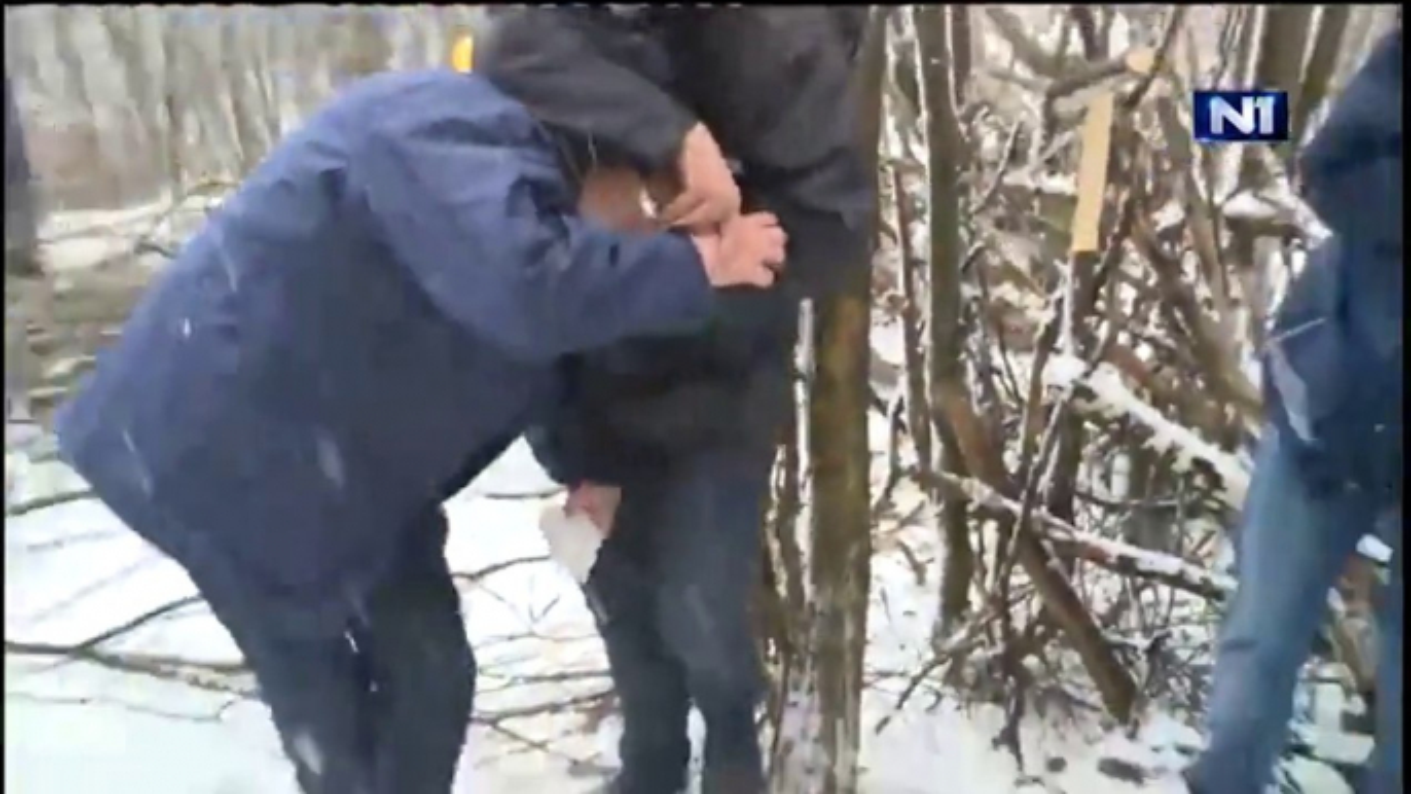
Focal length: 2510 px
In three-dimensional space, how far apart are the spot at <424, 124> and the blue winter jacket at <360, 338>? I need it in meters.

around 0.30m

Where along the depth axis is the spot at <424, 124>, counting from the camera? I need it in meters.

around 3.23m

how far away is the spot at <315, 406> from the spot at <858, 249>
I need it in meters.

around 0.75m

Estimate depth: the blue winter jacket at <360, 338>. I need it in meters.

around 3.29m

What's the camera depth reading for the spot at <792, 87>? I need it in meters.

around 3.26m

depth of the spot at <858, 249>
I need it in meters.

around 3.38m

